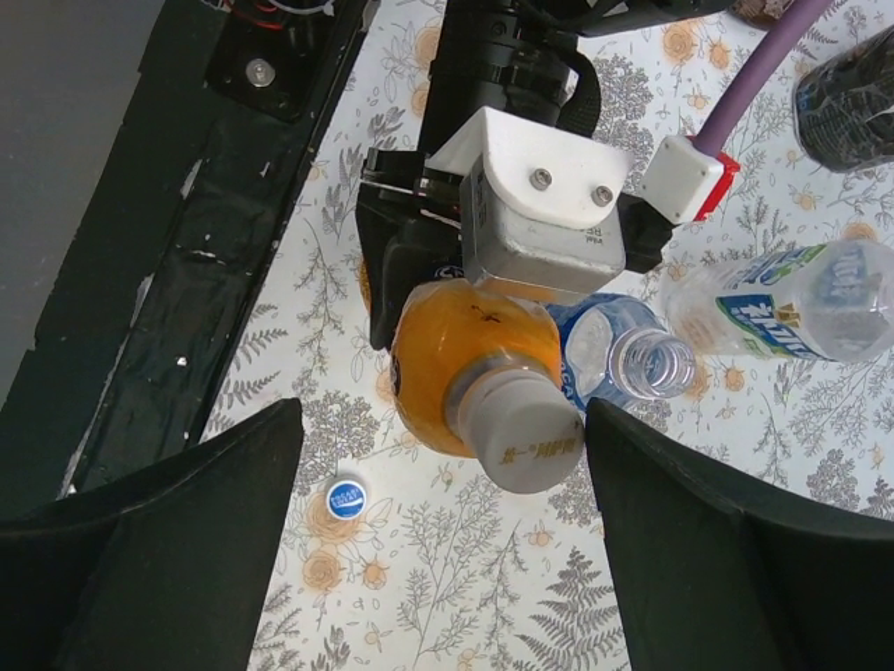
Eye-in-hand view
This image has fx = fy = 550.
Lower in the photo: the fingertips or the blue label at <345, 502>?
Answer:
the blue label at <345, 502>
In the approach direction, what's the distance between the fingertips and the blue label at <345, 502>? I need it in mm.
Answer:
approx. 82 millimeters
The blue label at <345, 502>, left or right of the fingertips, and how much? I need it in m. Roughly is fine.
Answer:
left: 0.07 meters
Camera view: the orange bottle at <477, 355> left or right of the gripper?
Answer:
right
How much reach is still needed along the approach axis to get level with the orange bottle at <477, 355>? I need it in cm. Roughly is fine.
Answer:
approx. 2 centimeters
